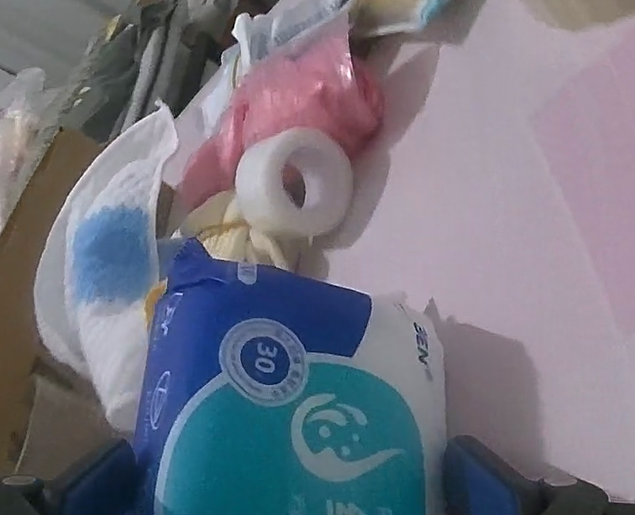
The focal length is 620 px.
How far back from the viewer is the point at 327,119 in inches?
10.43

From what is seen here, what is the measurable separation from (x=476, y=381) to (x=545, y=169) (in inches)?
2.75

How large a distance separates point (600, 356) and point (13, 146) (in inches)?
37.77

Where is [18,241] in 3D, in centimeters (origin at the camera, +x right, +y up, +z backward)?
(-19.3, 1.2, -37.6)

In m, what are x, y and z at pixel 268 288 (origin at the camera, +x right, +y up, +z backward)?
(-0.010, -0.007, -0.133)

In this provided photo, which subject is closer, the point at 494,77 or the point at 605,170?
the point at 605,170

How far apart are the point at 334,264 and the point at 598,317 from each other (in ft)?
0.423

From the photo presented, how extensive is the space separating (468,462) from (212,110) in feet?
0.989

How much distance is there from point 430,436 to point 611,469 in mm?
44

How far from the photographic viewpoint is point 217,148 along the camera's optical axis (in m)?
0.306

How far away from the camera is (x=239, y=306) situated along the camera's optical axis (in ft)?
0.423

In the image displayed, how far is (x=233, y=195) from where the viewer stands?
0.296 metres

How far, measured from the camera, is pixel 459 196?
21.5 centimetres

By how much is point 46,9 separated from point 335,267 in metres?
3.198

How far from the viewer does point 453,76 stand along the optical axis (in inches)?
9.96

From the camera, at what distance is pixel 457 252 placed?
20.2 cm

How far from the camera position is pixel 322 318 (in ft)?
0.438

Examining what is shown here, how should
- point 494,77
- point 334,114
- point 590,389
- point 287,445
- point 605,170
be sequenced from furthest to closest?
point 334,114, point 494,77, point 605,170, point 590,389, point 287,445

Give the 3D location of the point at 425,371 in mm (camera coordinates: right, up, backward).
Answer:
(24, -25, -137)

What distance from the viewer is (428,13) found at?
258mm

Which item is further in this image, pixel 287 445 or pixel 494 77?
pixel 494 77

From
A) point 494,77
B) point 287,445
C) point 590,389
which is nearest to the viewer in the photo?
point 287,445

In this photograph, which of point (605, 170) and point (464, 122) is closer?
point (605, 170)
